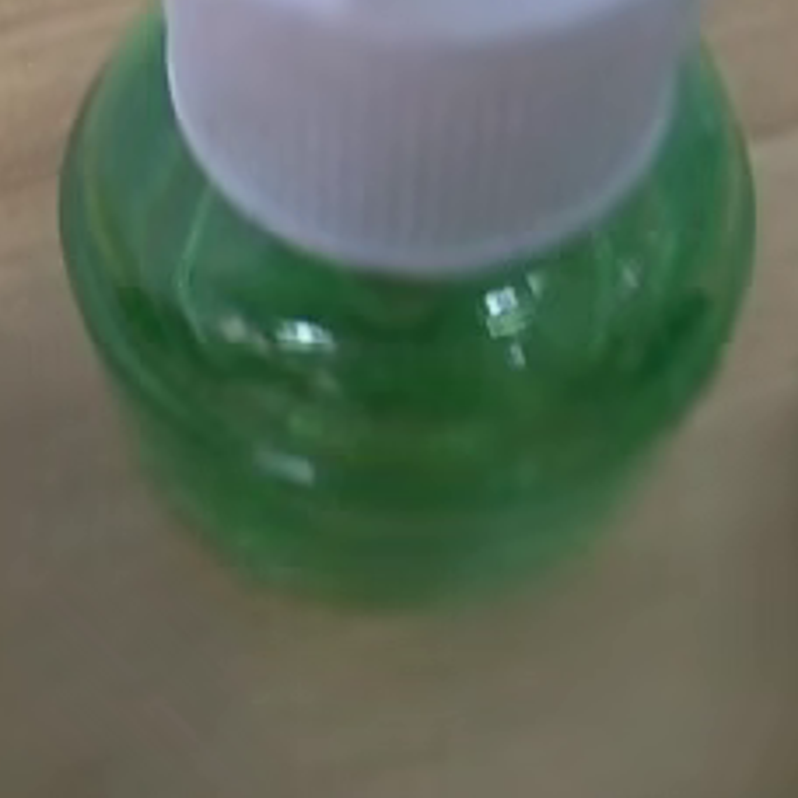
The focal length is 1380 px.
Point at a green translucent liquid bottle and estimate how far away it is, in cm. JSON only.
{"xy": [309, 446], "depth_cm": 8.2}
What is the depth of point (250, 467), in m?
0.086
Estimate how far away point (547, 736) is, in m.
0.092
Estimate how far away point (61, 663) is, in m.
0.096
